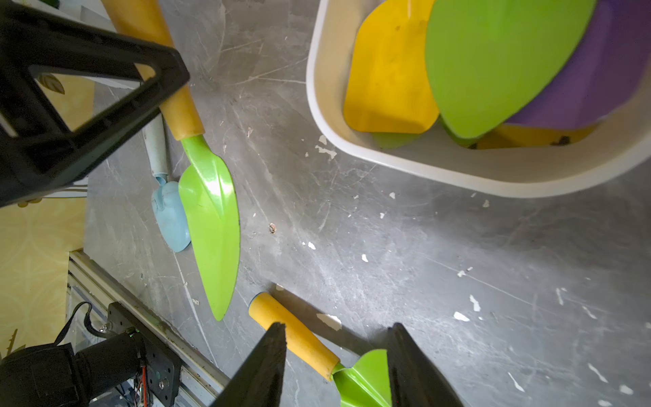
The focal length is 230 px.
* **the yellow handle @ (268, 311) fingertip range:** 15 centimeters.
* **lateral and vertical end effector move to the shovel @ (362, 380):** 2 centimeters right, then 10 centimeters down.
